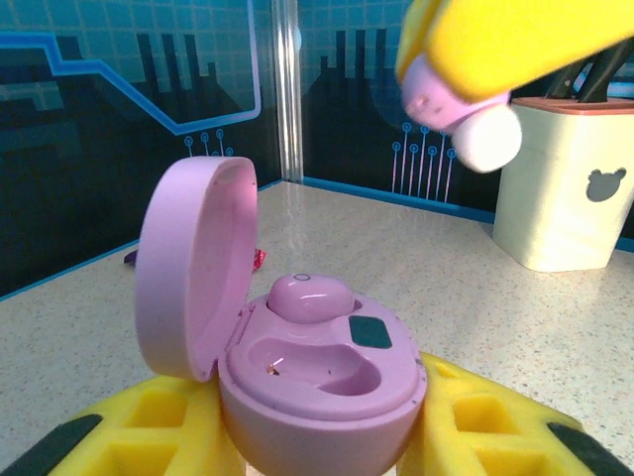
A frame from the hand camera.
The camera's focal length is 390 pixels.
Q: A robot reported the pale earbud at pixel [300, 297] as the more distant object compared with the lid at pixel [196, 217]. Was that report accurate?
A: Yes
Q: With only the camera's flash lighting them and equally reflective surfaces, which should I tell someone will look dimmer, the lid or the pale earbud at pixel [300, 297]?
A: The pale earbud
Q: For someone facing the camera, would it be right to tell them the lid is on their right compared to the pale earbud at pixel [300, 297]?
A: Yes
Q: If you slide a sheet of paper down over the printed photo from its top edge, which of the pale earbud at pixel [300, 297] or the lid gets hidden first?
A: The lid
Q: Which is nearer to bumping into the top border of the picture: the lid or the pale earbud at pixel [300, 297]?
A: The lid
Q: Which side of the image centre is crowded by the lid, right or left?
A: Left
